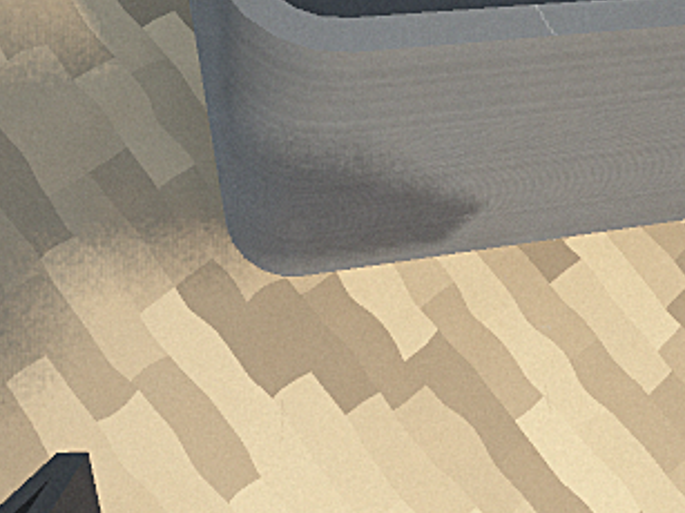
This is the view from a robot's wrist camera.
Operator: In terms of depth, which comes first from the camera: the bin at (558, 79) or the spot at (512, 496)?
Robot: I'd say the bin at (558, 79).
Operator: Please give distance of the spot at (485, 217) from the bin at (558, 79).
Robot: ~0.054 m
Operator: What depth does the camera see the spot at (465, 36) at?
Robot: The spot at (465, 36) sits about 0.095 m away.
